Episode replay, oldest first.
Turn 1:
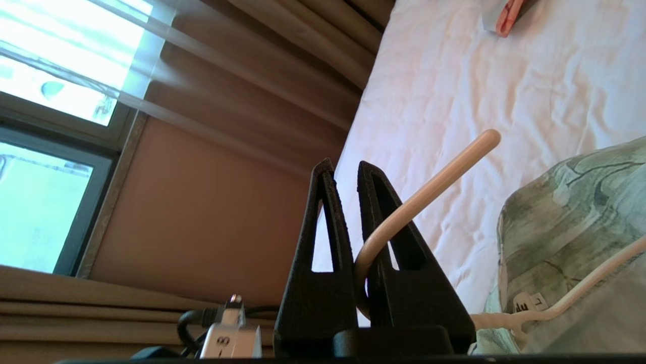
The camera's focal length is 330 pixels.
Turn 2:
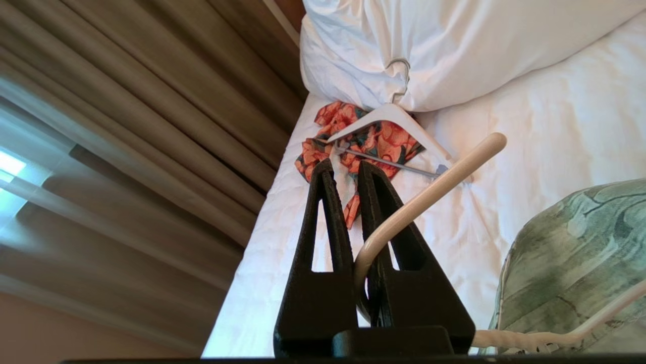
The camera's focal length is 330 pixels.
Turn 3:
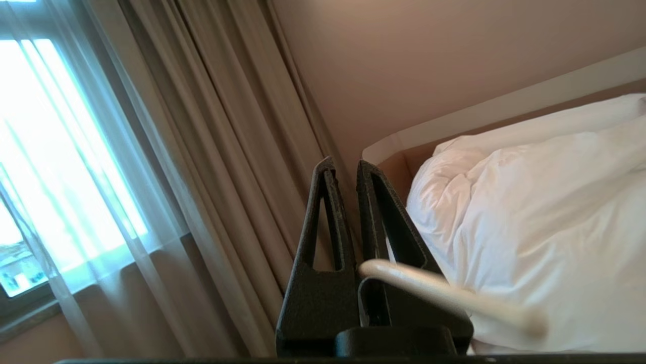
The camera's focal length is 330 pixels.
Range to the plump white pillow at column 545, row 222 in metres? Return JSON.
{"result_m": 0.79}
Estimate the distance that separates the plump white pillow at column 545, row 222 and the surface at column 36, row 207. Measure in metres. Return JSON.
{"result_m": 1.71}
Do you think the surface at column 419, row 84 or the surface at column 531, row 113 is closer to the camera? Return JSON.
{"result": "surface at column 531, row 113"}
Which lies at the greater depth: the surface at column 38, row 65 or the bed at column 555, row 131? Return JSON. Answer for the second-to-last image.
{"result": "surface at column 38, row 65"}
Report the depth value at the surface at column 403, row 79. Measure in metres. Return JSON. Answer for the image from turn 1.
{"result_m": 0.81}
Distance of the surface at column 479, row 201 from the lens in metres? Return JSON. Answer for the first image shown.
{"result_m": 0.55}
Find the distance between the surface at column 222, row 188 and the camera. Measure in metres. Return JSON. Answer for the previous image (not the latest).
{"result_m": 1.58}
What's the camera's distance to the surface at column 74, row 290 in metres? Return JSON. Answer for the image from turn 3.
{"result_m": 1.24}
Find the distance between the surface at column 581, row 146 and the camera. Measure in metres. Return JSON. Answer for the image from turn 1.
{"result_m": 0.46}
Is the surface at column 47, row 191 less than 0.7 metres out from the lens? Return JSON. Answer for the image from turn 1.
{"result": false}
